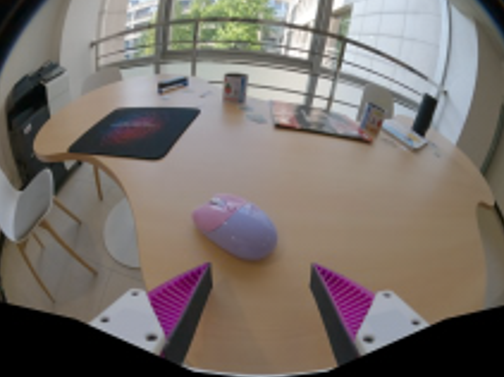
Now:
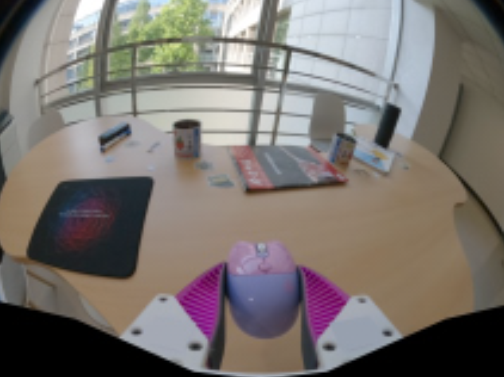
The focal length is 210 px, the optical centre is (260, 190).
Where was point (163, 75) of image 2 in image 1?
[224, 50]
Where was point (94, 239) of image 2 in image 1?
[138, 138]
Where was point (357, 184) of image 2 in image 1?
[382, 149]
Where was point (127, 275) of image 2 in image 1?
[157, 158]
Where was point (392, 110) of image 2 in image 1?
[430, 101]
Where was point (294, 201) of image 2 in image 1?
[316, 141]
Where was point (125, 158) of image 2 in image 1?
[179, 98]
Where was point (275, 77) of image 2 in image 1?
[330, 65]
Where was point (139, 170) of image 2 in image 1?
[190, 104]
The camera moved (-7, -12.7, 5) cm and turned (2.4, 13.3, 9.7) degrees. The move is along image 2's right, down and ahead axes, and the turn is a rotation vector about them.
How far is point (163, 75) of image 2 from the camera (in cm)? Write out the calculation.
In image 1: (224, 50)
Lens distortion: too large to triangulate
Depth ~ 142.5 cm
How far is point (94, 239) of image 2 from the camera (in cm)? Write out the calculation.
In image 1: (138, 138)
Lens distortion: too large to triangulate
Depth ~ 25.9 cm
